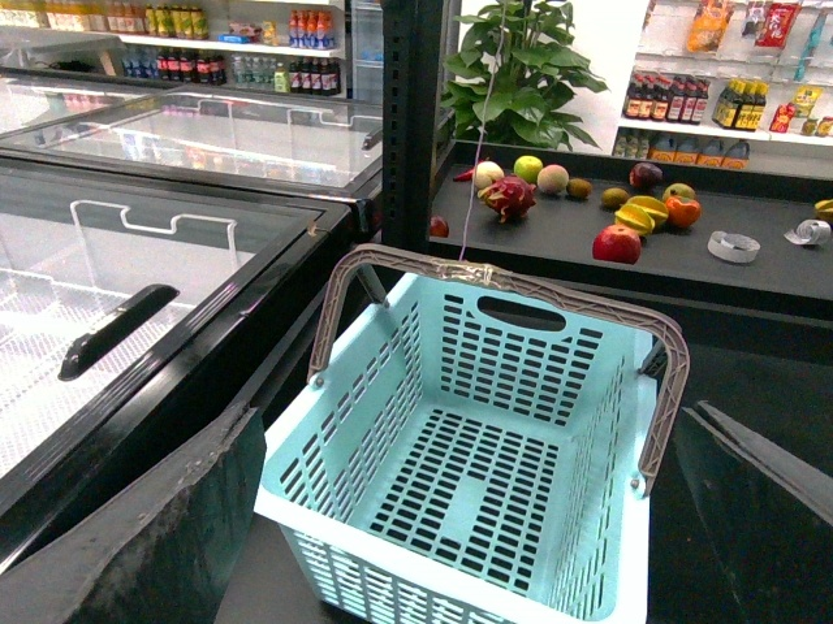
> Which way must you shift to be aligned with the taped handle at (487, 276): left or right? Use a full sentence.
Aligning the TCP with the taped handle at (487, 276) requires a shift to the right.
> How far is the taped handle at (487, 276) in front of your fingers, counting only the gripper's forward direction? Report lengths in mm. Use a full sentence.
For the fingertips to be even with the taped handle at (487, 276), the arm must advance 275 millimeters.
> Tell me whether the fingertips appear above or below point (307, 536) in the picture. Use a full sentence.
In the picture, the fingertips are above point (307, 536).
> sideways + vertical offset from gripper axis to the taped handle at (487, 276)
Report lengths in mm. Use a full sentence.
It's 44 millimeters right and 100 millimeters down in the gripper's frame.
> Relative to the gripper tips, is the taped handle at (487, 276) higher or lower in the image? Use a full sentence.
The taped handle at (487, 276) is higher in the image.
